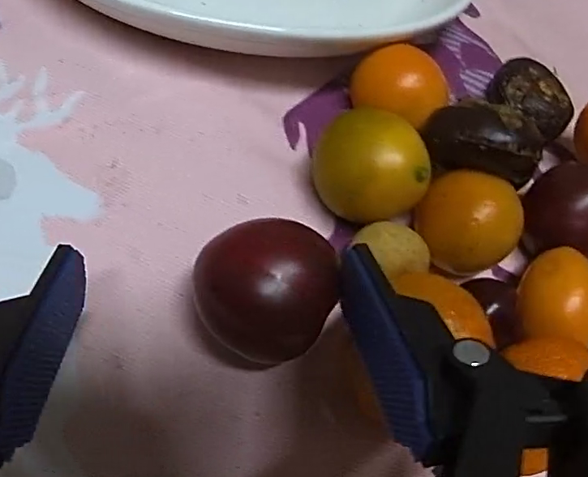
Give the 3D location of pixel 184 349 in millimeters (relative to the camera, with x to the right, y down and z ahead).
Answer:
(-30, 33, 140)

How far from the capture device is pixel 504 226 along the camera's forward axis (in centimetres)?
15.1

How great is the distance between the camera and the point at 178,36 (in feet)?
0.54

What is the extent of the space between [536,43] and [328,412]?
9.47 inches

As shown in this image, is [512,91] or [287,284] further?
[512,91]

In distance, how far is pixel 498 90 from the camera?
0.680ft

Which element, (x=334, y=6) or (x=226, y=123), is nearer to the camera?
(x=226, y=123)

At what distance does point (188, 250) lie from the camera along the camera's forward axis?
154 millimetres

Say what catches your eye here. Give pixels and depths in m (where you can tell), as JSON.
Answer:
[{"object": "white plate", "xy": [444, 3]}, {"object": "dark plum", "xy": [265, 299], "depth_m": 0.120}]

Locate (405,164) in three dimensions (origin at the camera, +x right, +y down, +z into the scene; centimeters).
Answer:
(3.4, -2.1, 14.8)

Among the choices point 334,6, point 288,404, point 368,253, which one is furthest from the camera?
point 334,6

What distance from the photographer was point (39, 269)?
0.14 m

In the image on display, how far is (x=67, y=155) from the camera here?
157 millimetres

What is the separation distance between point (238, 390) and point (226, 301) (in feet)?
0.11

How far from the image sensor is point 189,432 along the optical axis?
0.13 metres

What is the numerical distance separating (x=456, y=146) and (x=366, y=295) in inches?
2.68

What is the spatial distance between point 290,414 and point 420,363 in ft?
0.21

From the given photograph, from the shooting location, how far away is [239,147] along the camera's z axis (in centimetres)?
17.5
